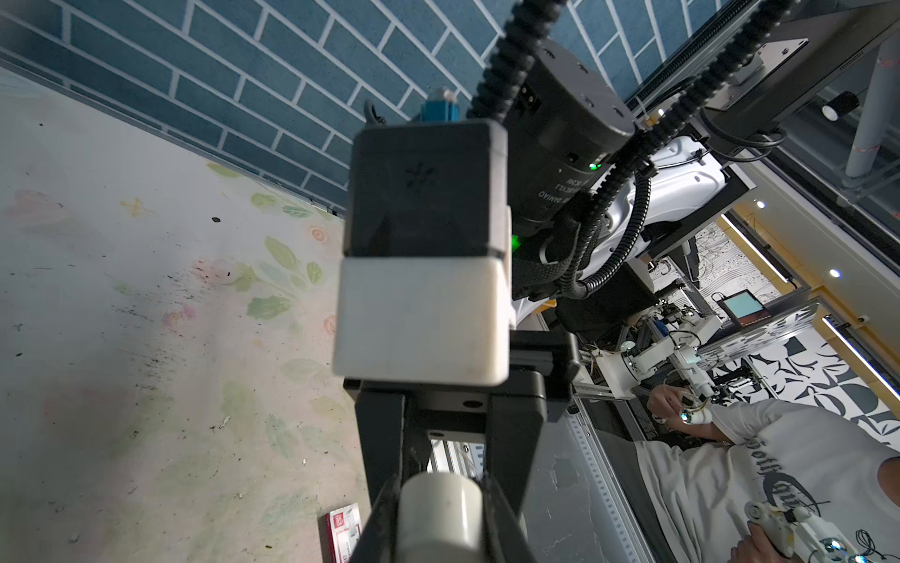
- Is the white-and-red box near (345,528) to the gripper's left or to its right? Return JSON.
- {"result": "left"}
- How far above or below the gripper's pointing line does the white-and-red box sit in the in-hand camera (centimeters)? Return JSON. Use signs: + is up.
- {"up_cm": -21.2}
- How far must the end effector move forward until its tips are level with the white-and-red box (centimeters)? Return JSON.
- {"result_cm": 11.4}
